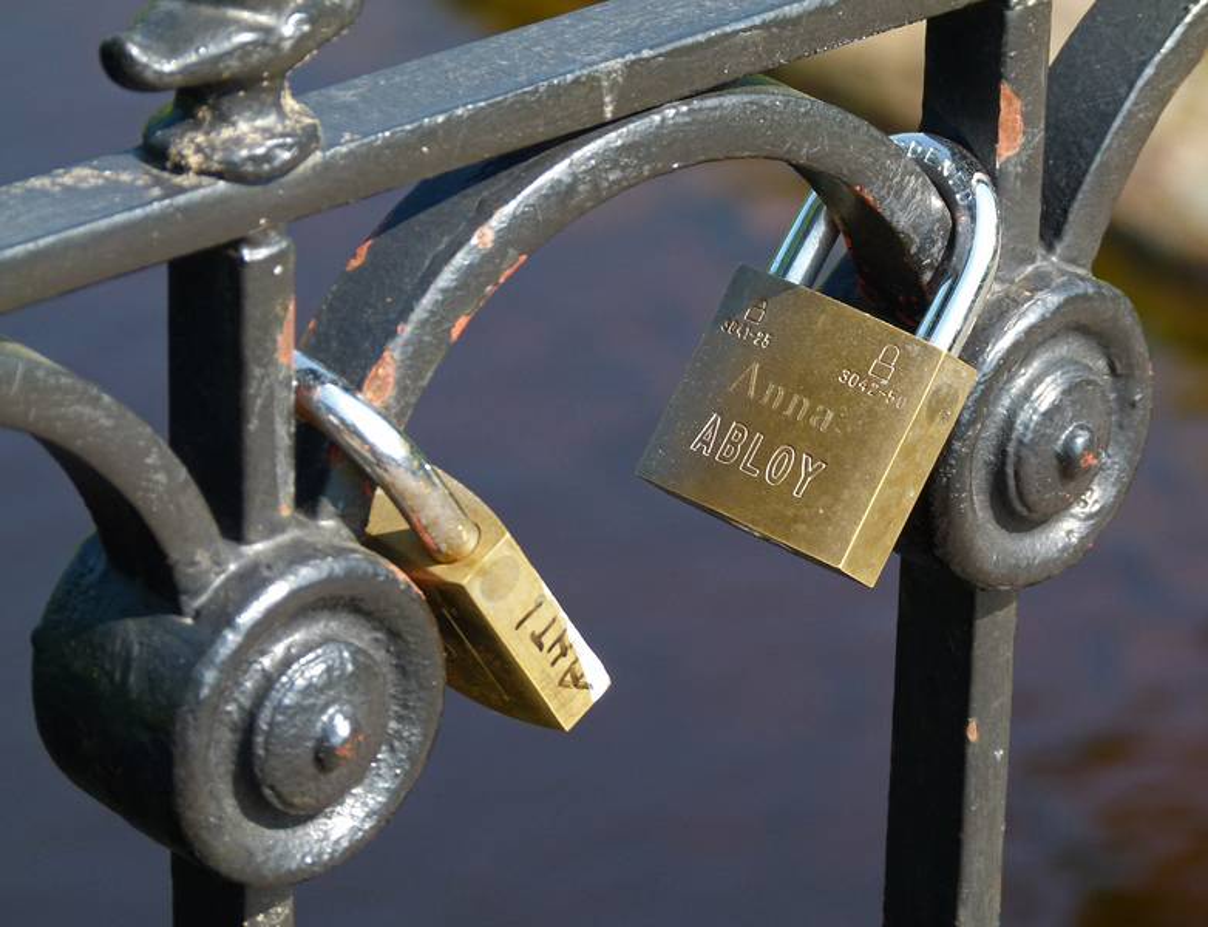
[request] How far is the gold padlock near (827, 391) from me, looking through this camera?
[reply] 0.674 metres
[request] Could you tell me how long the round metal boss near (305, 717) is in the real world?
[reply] 0.057 metres
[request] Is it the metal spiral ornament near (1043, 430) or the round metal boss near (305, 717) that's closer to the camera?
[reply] The round metal boss
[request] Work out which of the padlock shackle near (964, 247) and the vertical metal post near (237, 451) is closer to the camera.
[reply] The vertical metal post
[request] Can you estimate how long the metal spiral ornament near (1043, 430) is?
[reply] 0.063 metres
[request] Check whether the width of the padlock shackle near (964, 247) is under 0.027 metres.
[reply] No
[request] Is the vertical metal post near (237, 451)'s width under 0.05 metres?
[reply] Yes
